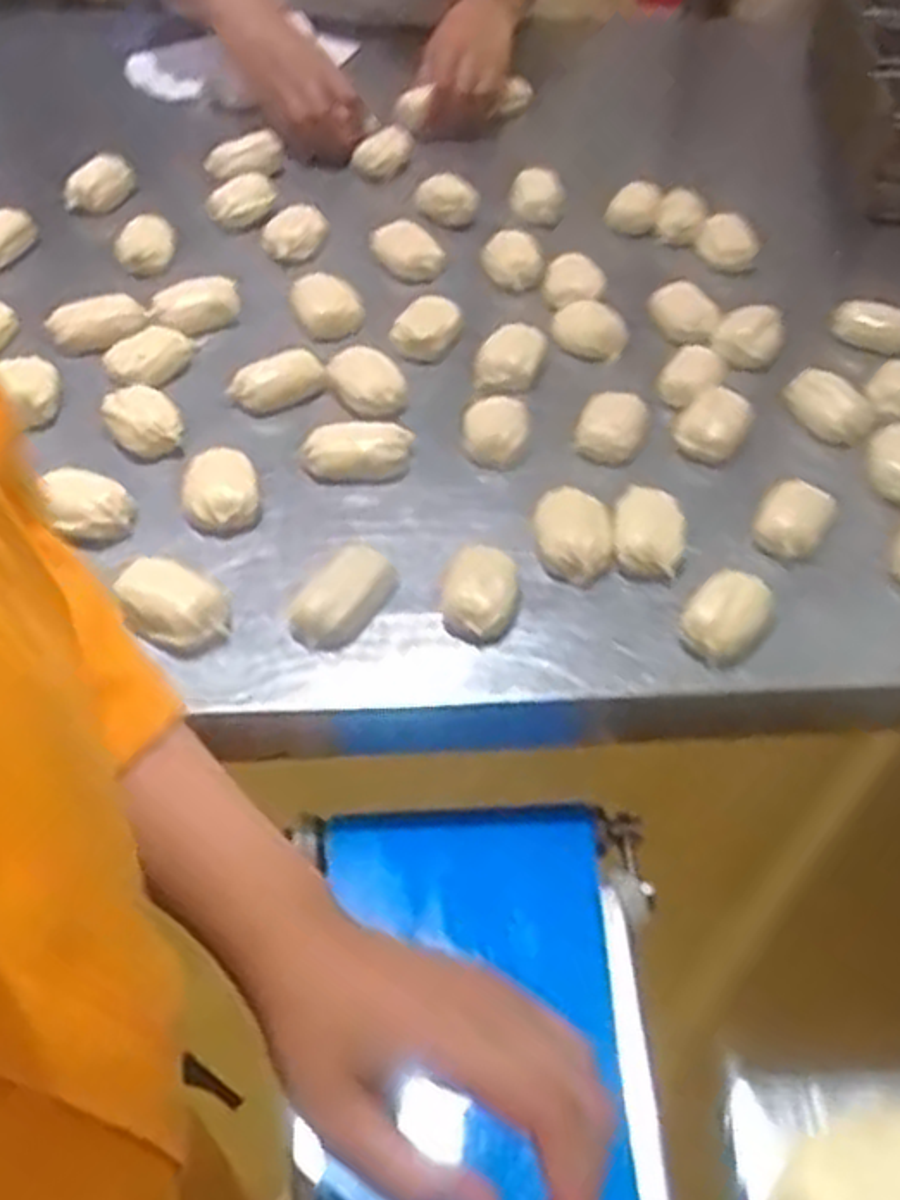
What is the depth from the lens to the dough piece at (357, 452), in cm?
77.5
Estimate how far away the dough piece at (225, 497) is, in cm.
74.1
